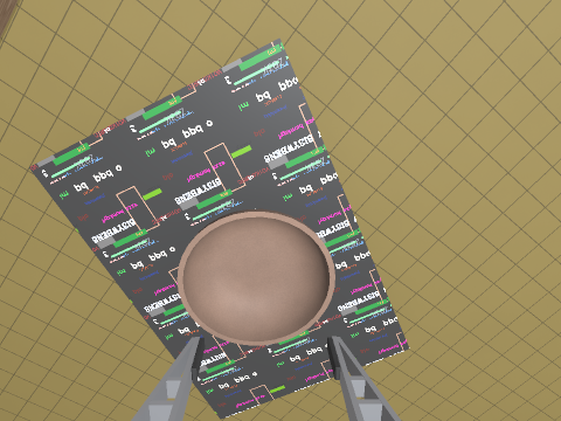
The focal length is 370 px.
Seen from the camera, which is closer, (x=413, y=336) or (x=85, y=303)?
(x=85, y=303)

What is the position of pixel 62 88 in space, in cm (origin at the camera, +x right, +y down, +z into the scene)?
(-11.5, -6.4, 19.4)

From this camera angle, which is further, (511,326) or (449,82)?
(511,326)

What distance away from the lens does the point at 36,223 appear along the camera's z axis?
0.22 metres

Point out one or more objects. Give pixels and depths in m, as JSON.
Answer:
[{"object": "bowl", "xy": [256, 277], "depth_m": 0.226}, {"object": "book", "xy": [208, 176], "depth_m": 0.204}]

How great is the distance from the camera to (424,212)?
0.24 m

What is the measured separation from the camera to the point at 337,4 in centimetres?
18.8

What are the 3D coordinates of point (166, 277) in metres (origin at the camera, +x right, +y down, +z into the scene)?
(-0.070, 0.041, 0.227)

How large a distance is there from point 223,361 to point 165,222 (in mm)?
109

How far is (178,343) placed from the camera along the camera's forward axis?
9.71 inches

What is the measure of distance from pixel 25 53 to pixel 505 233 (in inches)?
11.64

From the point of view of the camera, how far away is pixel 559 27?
0.653ft

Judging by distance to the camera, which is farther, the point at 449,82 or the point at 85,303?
the point at 85,303

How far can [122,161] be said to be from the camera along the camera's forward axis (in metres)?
0.20

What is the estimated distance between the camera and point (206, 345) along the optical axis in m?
0.25

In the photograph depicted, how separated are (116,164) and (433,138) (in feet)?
0.58

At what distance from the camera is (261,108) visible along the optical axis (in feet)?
0.63

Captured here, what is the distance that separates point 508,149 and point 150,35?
0.686 ft
